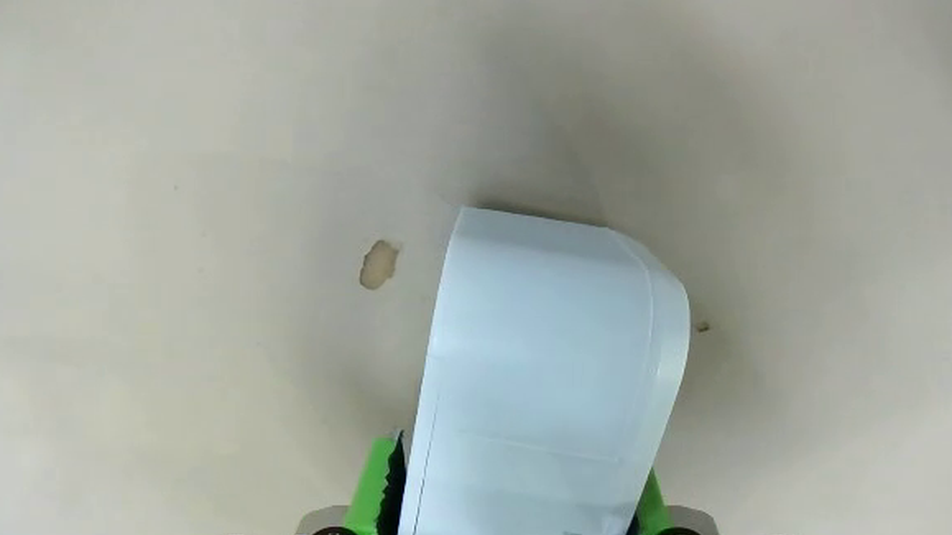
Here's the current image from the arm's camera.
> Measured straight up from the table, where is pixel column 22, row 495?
It's 0 cm up.
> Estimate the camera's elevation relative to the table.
It's 17 cm up.
